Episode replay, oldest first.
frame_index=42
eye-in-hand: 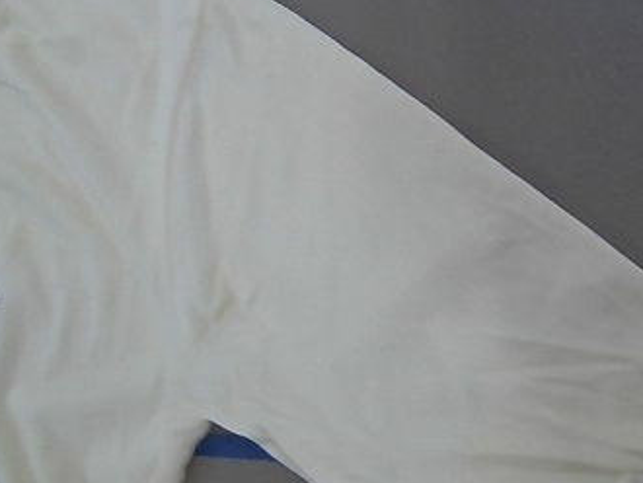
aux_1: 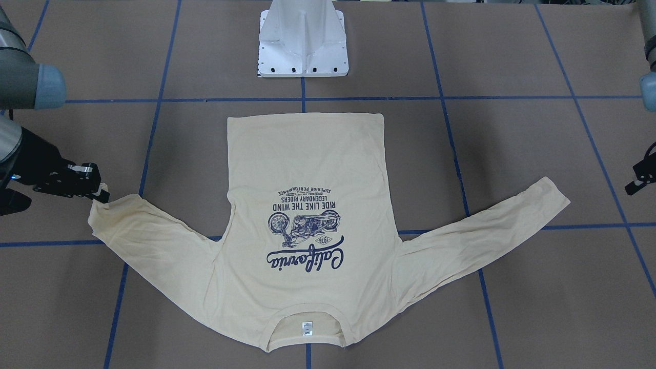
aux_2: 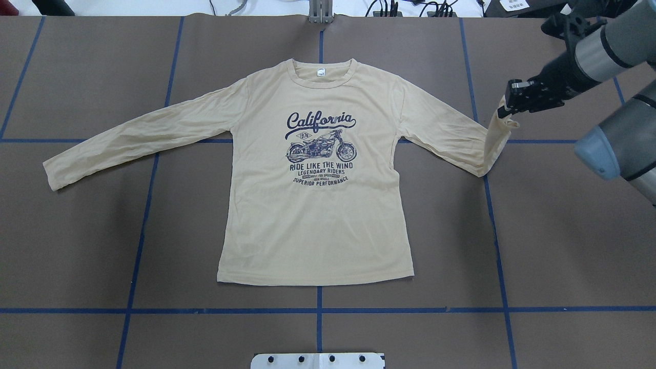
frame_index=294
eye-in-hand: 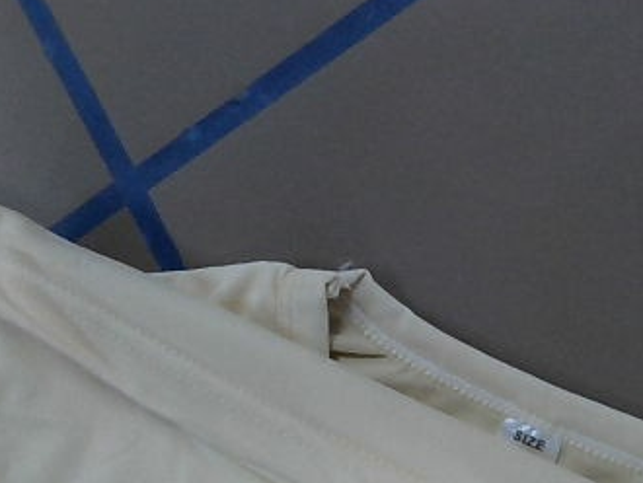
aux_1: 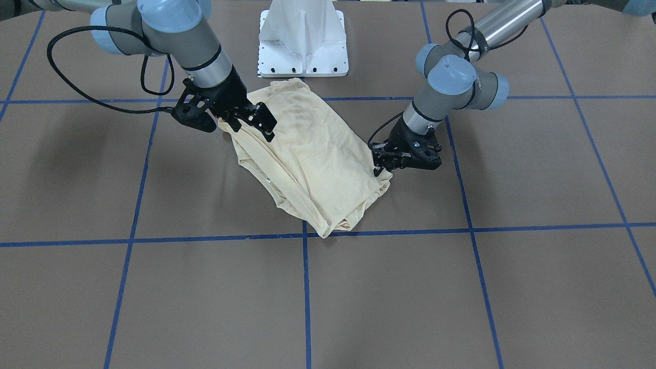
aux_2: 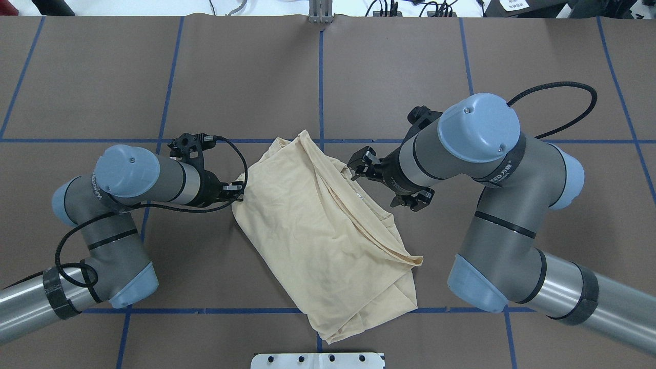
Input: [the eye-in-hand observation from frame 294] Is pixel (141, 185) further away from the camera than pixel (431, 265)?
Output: Yes.
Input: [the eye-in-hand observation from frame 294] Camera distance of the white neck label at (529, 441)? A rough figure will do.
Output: It's about 28 centimeters away.
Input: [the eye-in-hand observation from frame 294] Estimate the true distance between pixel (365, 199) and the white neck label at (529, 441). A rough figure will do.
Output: It's about 10 centimeters.
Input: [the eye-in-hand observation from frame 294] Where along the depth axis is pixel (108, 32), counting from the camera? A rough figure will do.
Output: It's 35 centimeters away.
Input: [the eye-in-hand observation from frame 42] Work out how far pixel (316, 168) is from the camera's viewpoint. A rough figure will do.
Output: Estimated at 36 centimeters.
